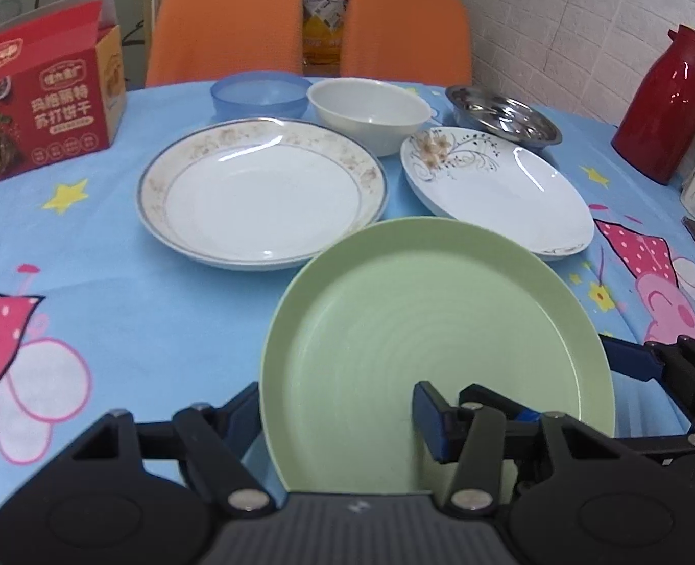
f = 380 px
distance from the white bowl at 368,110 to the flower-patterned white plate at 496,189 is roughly 155 mm
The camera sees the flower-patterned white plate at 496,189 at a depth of 338 mm.
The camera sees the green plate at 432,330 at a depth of 183 mm.
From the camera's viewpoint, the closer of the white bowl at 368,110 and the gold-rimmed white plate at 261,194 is the gold-rimmed white plate.
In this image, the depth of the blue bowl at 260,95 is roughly 373 mm.
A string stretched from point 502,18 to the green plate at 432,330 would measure 1190 mm.
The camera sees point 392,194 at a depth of 308 mm.
